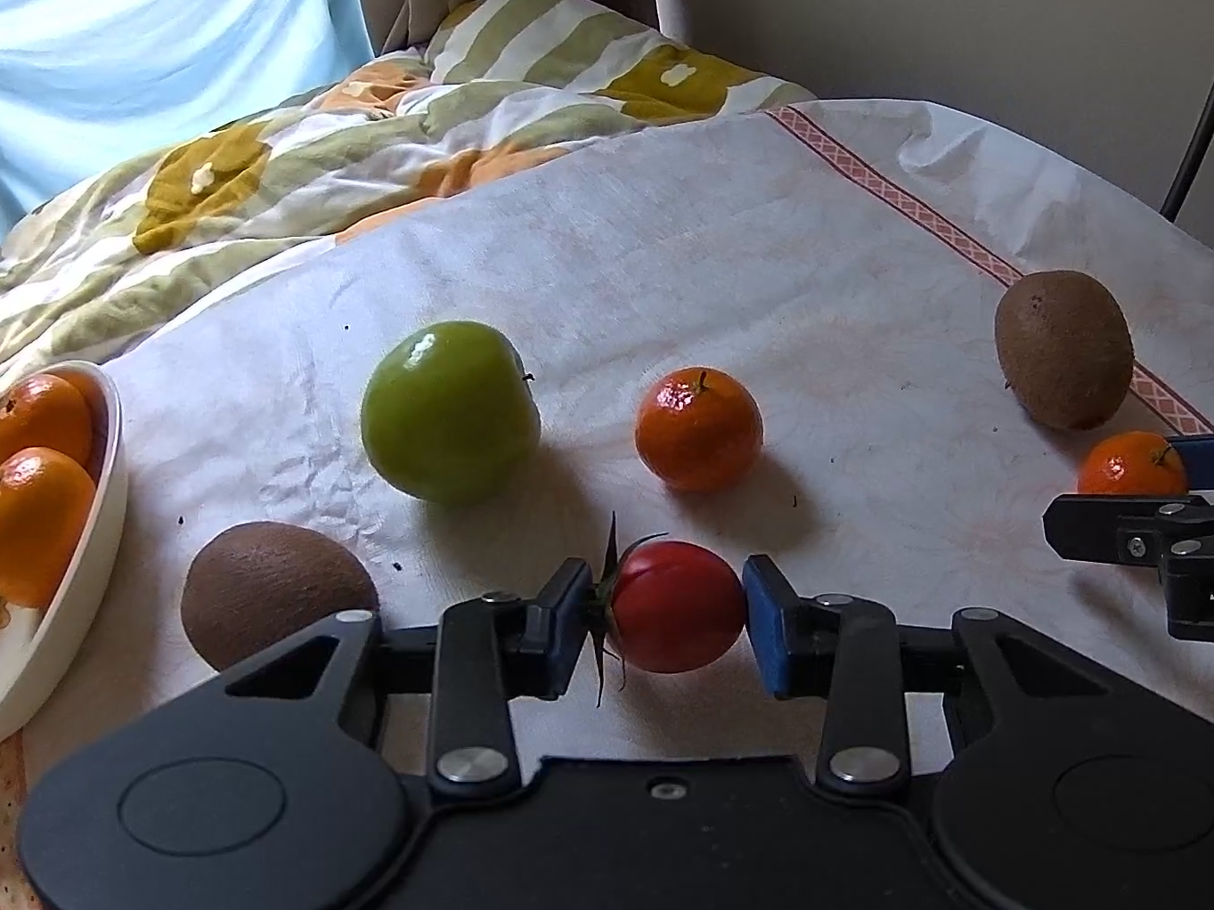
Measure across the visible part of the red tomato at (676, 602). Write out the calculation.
Physical size ≈ 3.0 cm
Endpoints: (676, 540), (676, 674)
Size in the image = 674 - 540 = 134 px
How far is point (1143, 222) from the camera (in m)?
0.21
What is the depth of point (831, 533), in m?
0.19
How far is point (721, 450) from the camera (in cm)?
19.0
